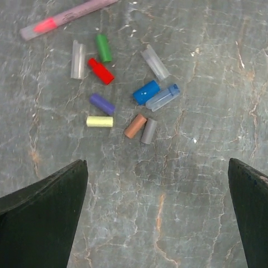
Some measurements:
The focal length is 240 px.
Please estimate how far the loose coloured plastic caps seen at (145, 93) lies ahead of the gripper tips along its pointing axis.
135 millimetres

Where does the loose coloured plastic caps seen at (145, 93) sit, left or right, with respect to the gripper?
left

